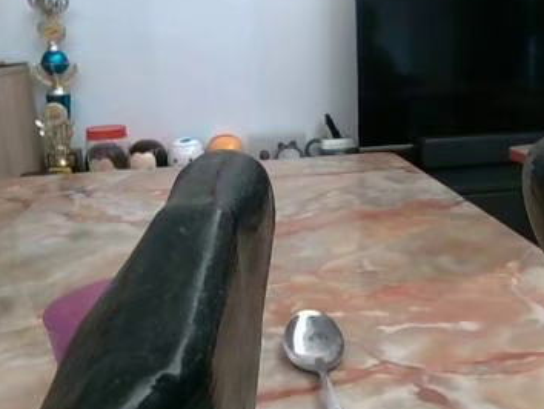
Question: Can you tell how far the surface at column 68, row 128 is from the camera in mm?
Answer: ~1641 millimetres

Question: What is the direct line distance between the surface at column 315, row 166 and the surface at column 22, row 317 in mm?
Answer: ~591 millimetres

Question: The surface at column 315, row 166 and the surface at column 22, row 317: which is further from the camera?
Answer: The surface at column 315, row 166

